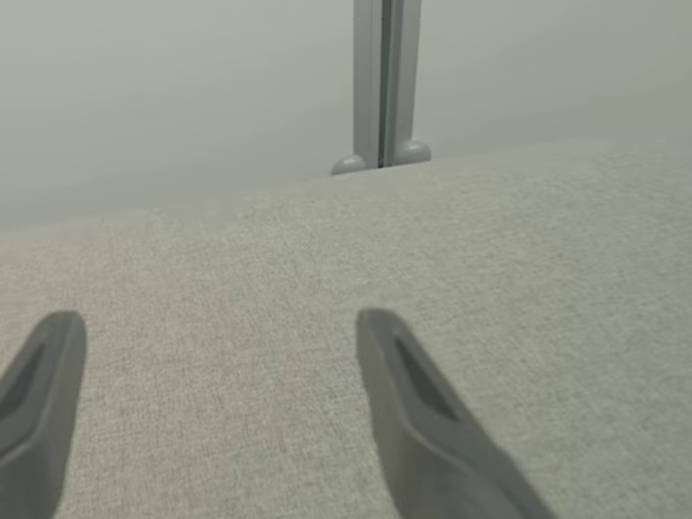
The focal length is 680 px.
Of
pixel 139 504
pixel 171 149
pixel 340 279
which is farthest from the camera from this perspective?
pixel 171 149

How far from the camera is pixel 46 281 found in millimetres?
308

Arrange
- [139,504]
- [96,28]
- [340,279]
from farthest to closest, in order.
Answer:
[96,28] > [340,279] > [139,504]

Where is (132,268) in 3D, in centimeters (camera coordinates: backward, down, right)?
(-31.4, 0.4, -10.2)

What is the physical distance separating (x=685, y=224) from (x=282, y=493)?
0.767ft

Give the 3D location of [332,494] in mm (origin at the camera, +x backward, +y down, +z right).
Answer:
(-198, 69, -4)

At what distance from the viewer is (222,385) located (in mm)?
238

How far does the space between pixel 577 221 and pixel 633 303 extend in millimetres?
71

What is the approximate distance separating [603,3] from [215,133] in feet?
1.422

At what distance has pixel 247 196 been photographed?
39.6cm

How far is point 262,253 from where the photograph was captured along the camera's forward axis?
0.322 meters

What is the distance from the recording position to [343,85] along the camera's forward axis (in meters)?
0.694

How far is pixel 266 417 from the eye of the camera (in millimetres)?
223

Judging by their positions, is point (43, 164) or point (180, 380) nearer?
point (180, 380)

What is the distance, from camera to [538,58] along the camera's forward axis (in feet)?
2.521

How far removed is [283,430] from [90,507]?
6.5 centimetres

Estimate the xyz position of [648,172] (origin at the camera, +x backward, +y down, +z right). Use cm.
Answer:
(-39.3, -4.6, 16.0)

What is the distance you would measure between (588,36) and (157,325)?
2.176ft

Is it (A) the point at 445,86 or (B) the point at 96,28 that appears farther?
(A) the point at 445,86

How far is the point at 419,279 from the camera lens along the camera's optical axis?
0.295 metres

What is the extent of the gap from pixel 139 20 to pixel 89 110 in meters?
0.095

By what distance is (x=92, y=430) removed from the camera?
21.8 centimetres

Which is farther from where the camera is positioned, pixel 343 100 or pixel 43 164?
pixel 343 100
